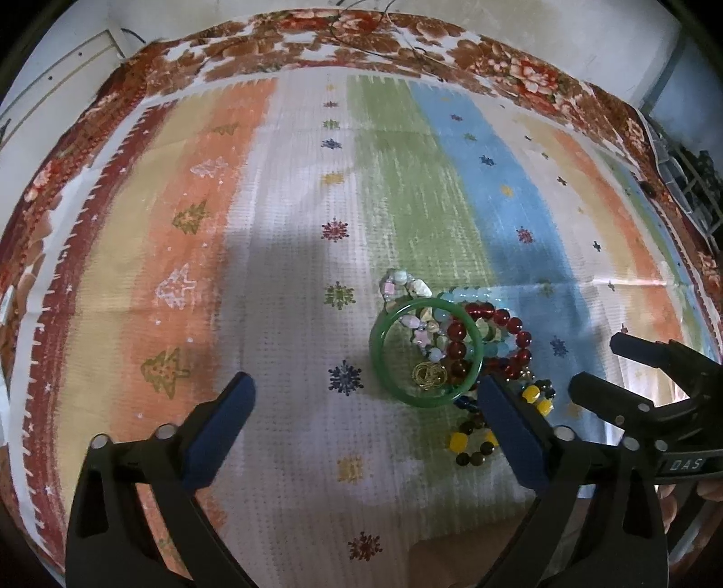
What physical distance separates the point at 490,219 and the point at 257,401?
0.844ft

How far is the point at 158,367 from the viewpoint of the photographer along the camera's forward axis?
15.3cm

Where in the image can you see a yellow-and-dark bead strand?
(469,444)

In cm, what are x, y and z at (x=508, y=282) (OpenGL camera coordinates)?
(12.5, 1.5, -22.1)

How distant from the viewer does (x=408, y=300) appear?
7.90 inches

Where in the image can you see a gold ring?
[428, 374]

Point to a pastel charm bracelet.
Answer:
(405, 283)

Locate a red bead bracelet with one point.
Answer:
[515,337]

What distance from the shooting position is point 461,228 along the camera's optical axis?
239 mm

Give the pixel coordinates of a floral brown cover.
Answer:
(315, 32)

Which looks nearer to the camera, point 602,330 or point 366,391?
point 366,391

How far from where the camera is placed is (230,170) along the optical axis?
23.6cm

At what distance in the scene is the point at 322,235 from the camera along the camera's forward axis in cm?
21.6

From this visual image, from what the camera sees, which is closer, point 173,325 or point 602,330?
point 173,325

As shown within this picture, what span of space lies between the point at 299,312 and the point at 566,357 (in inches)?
9.07

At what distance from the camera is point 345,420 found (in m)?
0.16

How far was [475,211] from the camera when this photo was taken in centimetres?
25.1

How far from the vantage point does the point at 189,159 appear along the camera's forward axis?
0.790 feet

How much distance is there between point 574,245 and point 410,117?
10.64 inches

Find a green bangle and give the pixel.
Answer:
(377, 361)

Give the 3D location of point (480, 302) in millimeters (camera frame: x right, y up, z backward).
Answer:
(91, -3, -208)

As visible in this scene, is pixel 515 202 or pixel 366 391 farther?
pixel 515 202

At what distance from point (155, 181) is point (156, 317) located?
0.17m
